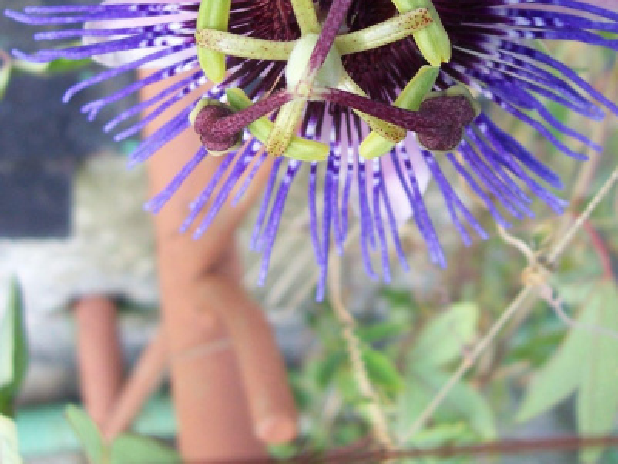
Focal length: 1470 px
Prompt: Guess how far the small green leaflet at pixel (587, 367) is from the lens.
Response: Somewhere near 29.0 cm.

Prompt: When you look at this picture and think about how far things are from the camera, which would you say is nearer, the surface at (341, 147) or the surface at (194, 282)?
Response: The surface at (341, 147) is in front.

Prompt: The surface at (36, 117): more than 72 cm from the lens or not? Answer yes or no.
Response: No

